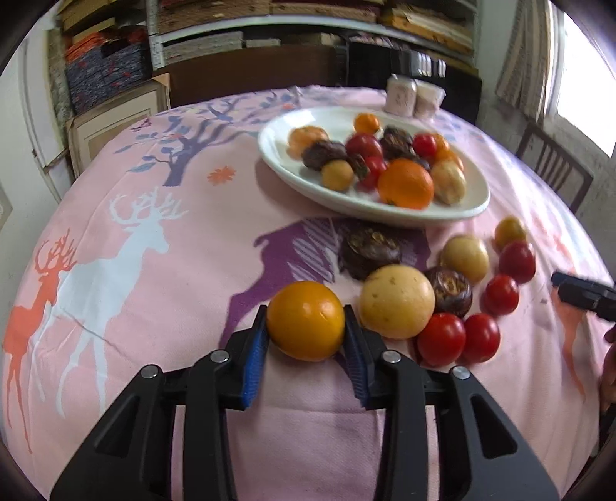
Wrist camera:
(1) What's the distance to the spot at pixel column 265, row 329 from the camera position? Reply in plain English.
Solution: Around 10.5 centimetres.
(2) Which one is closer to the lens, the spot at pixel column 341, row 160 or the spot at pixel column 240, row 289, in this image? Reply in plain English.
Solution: The spot at pixel column 240, row 289 is closer to the camera.
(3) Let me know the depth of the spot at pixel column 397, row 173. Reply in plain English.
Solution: Roughly 16.0 centimetres from the viewpoint.
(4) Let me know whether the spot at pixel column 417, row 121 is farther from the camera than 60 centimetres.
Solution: no
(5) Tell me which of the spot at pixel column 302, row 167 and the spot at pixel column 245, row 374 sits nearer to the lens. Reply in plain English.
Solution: Going with the spot at pixel column 245, row 374.
